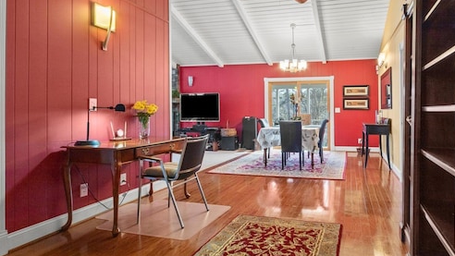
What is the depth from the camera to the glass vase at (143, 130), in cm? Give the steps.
Opposite edges: (141, 121), (142, 139)
Real size across the line of sight ≈ 20.3 cm
Apparent size = √((142 - 141)² + (139 - 121)²) = 18 px
Focal length ≈ 330 px
Distance from the camera = focal length × real size / apparent size = 330 × 20.3 / 18 = 372.2 cm
